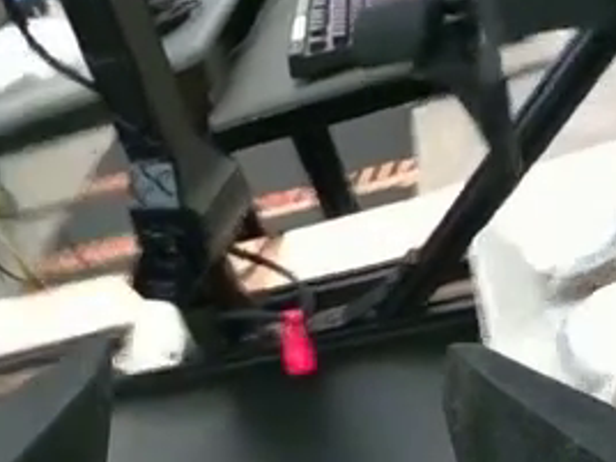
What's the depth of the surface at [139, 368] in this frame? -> 57.4cm
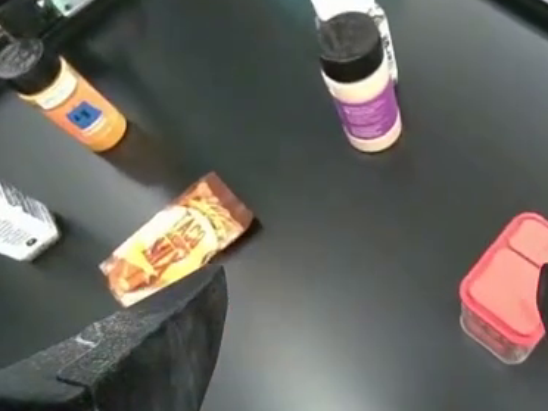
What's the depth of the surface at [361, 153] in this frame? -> 39.9cm
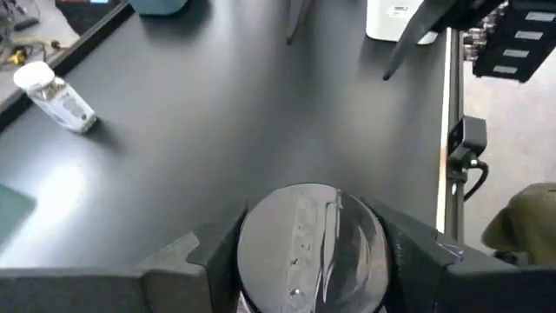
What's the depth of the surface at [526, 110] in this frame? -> 137.0cm
